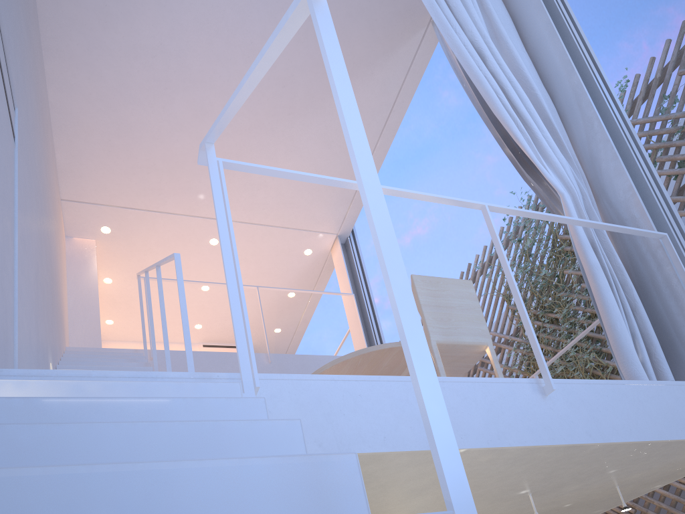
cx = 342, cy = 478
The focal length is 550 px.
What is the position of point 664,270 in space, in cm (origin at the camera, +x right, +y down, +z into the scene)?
(97, -62, 165)

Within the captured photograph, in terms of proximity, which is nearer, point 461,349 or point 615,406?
point 615,406

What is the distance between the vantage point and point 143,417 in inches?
25.3

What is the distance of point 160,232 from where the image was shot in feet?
11.6

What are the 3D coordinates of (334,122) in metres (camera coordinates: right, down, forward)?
(-0.05, -1.99, 3.08)

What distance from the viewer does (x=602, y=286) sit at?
163 centimetres

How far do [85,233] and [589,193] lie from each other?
9.71ft

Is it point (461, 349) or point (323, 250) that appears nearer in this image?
point (461, 349)

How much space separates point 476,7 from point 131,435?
2.50 metres

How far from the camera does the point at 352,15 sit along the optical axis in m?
2.60

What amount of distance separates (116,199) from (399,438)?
3.08 metres

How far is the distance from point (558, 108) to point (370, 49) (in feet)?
4.23

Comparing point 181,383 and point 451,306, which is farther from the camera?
point 451,306

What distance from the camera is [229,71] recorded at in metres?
2.72

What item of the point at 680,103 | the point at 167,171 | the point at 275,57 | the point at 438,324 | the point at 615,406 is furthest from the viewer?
the point at 680,103

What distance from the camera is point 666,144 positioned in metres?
3.42

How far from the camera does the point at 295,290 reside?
3.50m

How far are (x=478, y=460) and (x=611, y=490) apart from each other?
75 centimetres

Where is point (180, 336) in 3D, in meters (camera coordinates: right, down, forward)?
(-1.34, -1.18, 4.57)

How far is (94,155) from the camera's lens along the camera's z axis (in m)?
2.99

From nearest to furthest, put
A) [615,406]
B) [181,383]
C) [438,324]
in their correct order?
[181,383] < [615,406] < [438,324]

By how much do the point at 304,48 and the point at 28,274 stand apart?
6.75ft

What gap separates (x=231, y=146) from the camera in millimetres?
3095
